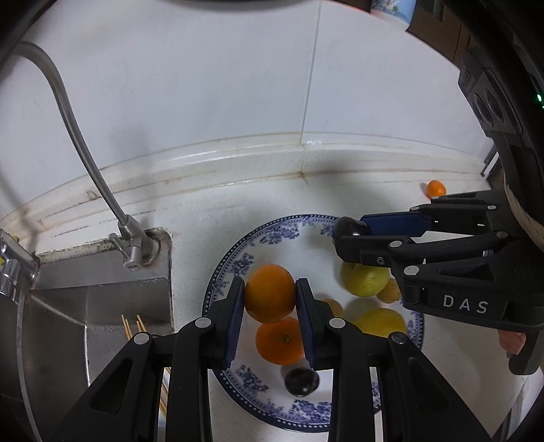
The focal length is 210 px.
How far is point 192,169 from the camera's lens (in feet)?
0.794

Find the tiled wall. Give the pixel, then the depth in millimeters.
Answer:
[238,85], 182 millimeters

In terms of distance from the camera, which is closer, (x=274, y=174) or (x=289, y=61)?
(x=289, y=61)

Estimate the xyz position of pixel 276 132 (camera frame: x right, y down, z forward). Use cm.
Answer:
(0.8, -12.5, 24.4)

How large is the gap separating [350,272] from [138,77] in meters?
0.283

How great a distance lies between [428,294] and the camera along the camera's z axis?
0.210ft

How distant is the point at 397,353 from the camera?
54mm

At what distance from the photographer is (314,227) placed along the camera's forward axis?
22.6cm

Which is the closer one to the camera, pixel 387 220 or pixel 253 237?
pixel 387 220

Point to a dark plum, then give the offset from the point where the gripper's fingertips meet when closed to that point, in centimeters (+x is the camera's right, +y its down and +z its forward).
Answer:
(349, 228), offset (5.6, -3.7, 1.0)

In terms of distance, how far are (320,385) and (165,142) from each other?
30.0cm

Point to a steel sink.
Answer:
(85, 306)

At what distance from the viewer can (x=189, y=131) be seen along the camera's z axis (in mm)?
212

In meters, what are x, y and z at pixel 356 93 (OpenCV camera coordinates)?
(0.113, -0.178, 0.212)

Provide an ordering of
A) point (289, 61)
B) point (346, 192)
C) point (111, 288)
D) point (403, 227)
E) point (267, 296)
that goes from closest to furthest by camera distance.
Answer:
point (267, 296) < point (403, 227) < point (289, 61) < point (111, 288) < point (346, 192)

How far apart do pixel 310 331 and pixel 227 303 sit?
0.131ft

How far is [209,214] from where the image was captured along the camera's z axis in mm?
244

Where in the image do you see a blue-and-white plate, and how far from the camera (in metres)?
(238, 252), 0.202 metres

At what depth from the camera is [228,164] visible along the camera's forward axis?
0.252 metres

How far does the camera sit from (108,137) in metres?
0.176

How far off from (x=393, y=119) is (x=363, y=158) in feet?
0.287
